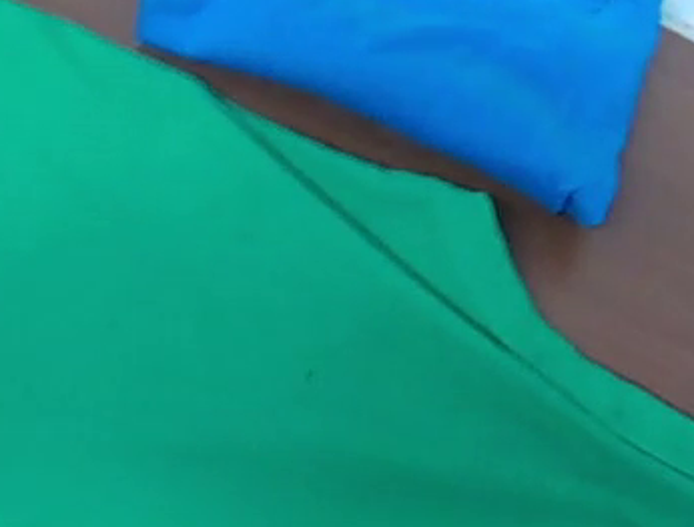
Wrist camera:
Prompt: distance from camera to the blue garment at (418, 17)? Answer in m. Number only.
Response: 0.380

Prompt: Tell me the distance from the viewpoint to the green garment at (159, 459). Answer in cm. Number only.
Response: 29.4

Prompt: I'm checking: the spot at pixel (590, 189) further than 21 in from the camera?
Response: No.

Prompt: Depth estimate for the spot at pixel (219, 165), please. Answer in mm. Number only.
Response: 364

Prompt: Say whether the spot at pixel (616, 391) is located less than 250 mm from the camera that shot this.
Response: No.

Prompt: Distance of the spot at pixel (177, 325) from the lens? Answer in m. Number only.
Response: 0.322

